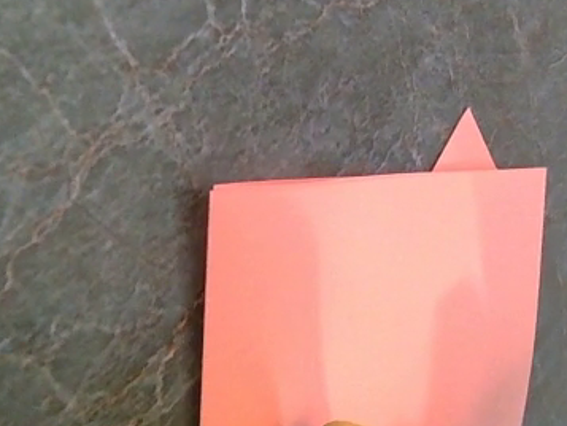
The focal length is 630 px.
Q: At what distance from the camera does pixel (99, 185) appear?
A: Looks like 6.8cm.
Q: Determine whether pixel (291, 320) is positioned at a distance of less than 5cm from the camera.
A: No.
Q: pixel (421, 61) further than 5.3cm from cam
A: Yes.
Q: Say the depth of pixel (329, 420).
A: Estimated at 9.6cm.
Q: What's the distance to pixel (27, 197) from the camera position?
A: Maybe 6.3cm.
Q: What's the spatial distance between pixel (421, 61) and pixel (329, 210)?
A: Estimated: 3.4cm.
